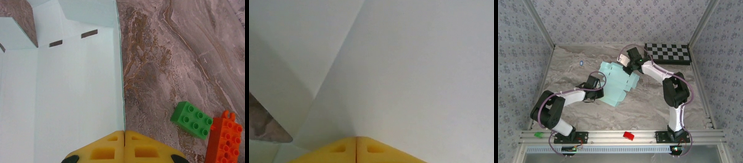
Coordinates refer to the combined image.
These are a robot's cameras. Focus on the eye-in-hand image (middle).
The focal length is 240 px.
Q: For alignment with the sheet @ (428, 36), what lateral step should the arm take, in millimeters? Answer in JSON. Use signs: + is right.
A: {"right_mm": 32}
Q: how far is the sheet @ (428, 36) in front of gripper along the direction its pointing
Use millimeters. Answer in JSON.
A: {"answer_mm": 30}
